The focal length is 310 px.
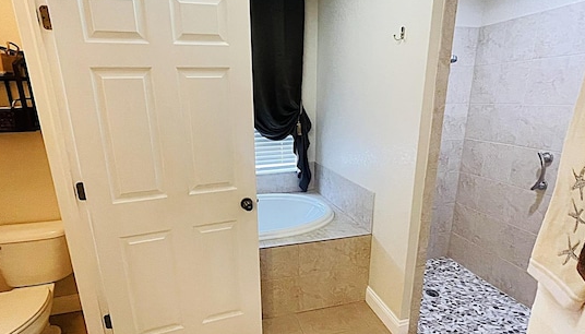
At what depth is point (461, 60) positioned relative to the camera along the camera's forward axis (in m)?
2.41

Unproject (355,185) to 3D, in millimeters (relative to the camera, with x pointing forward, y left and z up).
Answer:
(2335, -472, -136)

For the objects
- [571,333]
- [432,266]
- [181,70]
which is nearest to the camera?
[571,333]

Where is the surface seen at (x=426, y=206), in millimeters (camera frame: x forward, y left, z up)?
(1691, -728, -217)

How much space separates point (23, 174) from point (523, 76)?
10.5 feet

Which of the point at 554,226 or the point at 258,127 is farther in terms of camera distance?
the point at 258,127

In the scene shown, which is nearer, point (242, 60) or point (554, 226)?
point (554, 226)

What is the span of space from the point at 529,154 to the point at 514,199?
0.34m

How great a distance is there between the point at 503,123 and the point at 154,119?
91.2 inches

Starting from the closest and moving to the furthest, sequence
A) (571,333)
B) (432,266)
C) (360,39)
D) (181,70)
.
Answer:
1. (571,333)
2. (181,70)
3. (360,39)
4. (432,266)

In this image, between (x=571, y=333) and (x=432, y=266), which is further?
(x=432, y=266)

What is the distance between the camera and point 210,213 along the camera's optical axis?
1559 mm

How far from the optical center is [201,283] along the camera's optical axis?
164cm

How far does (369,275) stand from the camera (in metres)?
2.20

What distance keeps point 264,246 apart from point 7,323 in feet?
4.32

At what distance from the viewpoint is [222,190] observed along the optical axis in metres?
1.56

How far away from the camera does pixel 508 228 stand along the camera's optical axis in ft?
7.48

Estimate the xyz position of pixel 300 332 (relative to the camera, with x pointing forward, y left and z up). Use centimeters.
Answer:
(195, -5, -104)

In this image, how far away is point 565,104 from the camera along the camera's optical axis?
1878mm

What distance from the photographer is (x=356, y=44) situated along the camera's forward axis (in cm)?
218

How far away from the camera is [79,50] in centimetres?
122

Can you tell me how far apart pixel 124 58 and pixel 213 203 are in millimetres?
755

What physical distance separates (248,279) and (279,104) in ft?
5.41
